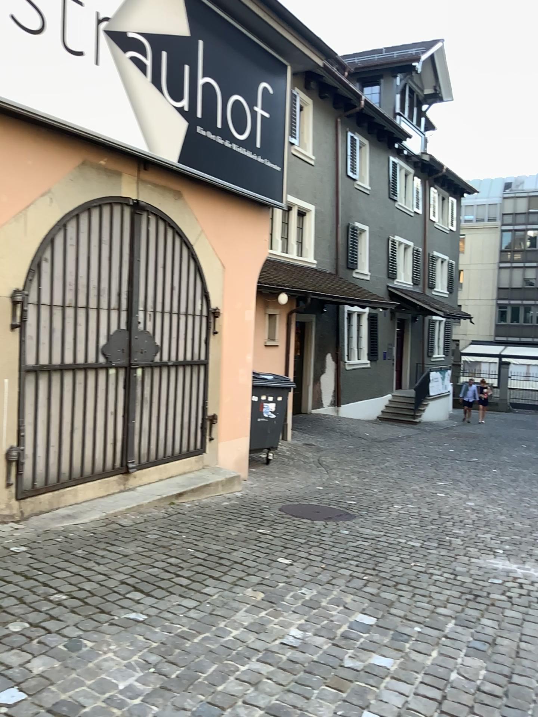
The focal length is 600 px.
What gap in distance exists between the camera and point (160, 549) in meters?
4.06

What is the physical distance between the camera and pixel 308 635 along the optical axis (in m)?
2.97

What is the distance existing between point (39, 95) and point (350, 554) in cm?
399

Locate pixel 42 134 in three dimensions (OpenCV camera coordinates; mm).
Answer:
(-1718, -1645, 4535)

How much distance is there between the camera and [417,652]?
2908 millimetres

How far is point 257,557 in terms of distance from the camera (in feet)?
13.4

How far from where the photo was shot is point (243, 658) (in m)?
2.69

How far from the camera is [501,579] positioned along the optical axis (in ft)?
13.2

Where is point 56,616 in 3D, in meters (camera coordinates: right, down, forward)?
(-1.04, 1.30, 2.92)

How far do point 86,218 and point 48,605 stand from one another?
3.11 meters

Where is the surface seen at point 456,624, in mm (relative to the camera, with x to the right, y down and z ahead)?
(1038, 1506, 3277)

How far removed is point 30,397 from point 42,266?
1029 millimetres

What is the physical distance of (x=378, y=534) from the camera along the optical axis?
4.89 m

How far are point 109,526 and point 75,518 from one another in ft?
1.05

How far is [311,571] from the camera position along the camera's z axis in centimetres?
393

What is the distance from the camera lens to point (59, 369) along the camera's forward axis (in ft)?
15.8
